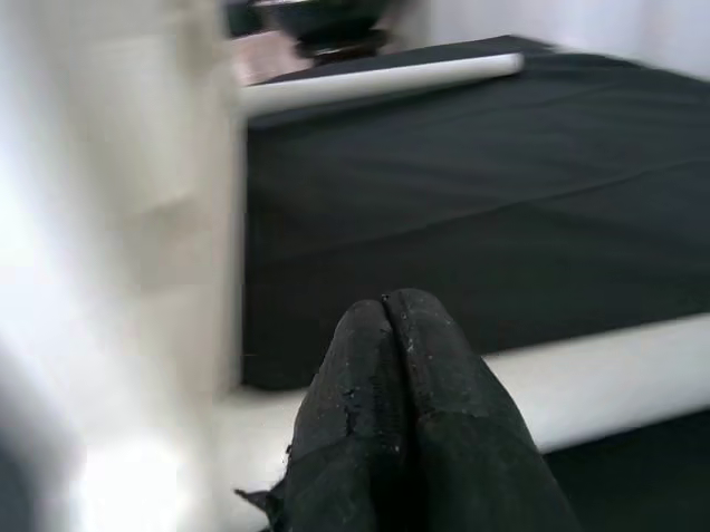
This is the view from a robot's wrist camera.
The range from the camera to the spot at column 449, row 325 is 78 mm.
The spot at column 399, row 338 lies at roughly 75 mm from the camera.
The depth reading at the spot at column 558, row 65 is 796 mm.
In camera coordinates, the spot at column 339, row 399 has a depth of 63 mm.
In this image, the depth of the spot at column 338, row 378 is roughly 67 mm.
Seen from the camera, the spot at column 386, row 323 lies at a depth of 79 mm.
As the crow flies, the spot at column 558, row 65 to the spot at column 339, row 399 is 899 mm.
